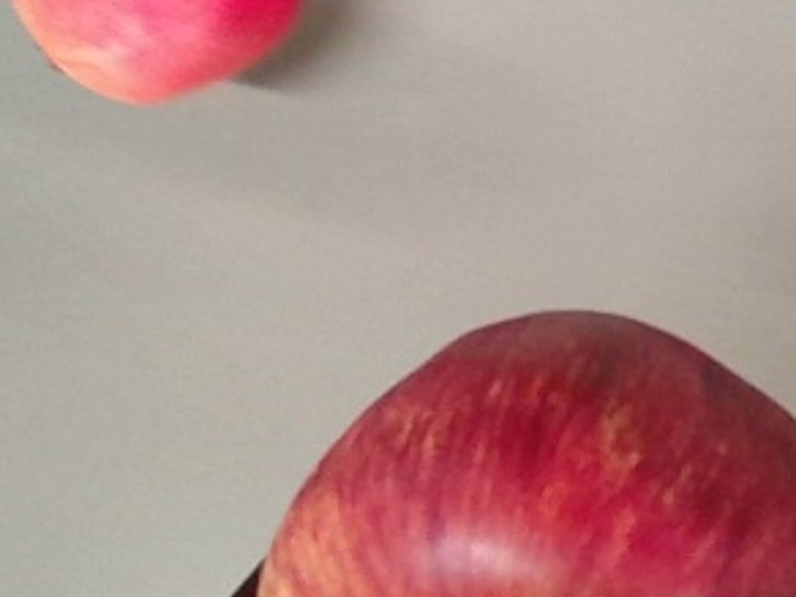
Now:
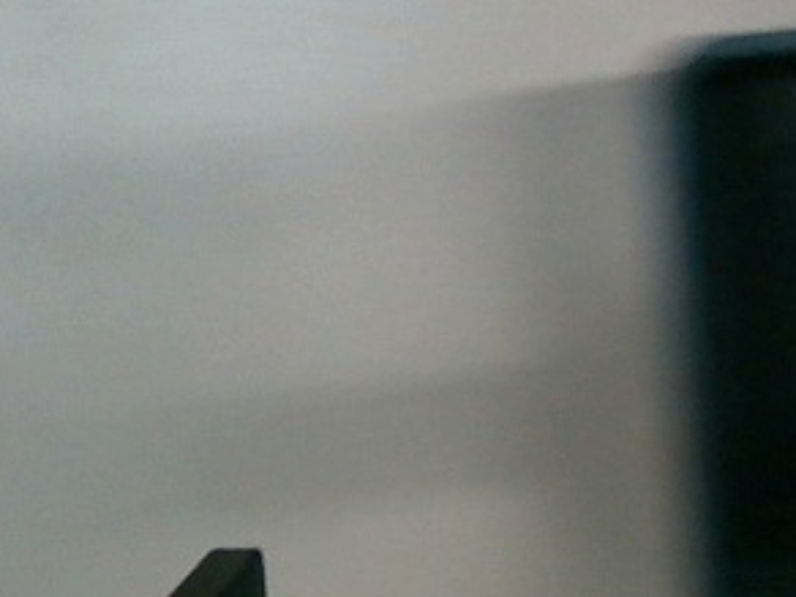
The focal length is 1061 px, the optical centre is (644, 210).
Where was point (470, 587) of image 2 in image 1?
out of view
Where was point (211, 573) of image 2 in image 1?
on the gripper
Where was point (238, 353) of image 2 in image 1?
out of view
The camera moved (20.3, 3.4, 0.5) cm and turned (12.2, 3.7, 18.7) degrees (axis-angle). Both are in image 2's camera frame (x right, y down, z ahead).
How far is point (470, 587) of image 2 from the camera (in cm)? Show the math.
Same point in image 1: out of view, so can't triangulate
Depth ~ 34.3 cm
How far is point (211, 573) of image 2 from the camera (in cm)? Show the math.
Same point in image 1: it moves with the camera, so can't triangulate
Depth ~ 14.0 cm
